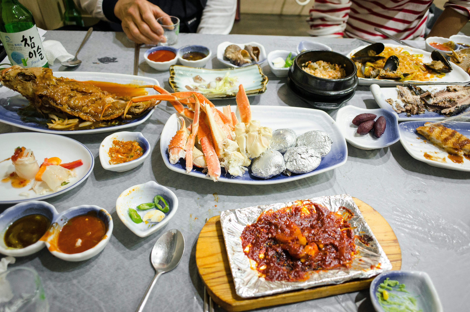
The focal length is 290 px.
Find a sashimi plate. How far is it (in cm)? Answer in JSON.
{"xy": [274, 122], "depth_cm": 59.3}
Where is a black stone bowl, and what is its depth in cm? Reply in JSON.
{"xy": [323, 84], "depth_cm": 60.0}
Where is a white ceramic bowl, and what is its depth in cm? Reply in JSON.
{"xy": [67, 217], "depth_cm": 41.2}
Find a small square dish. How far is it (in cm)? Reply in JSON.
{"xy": [370, 136], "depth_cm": 59.0}
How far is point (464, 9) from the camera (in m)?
0.869
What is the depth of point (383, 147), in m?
0.564
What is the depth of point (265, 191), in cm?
50.3
